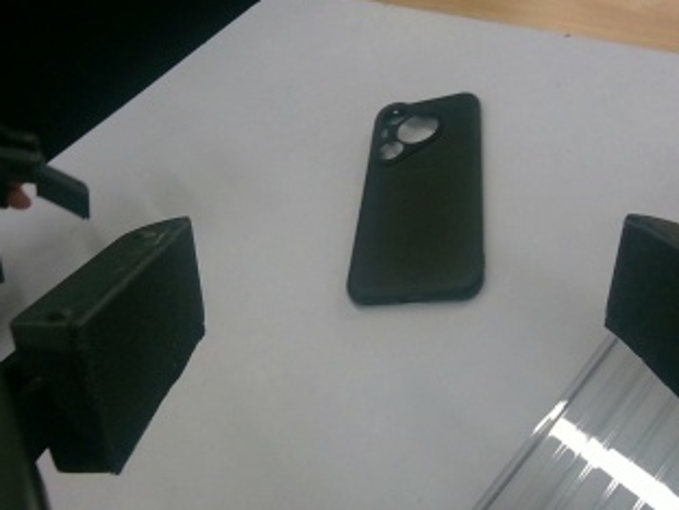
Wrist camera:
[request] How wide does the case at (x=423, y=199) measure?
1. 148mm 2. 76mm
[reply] 2. 76mm
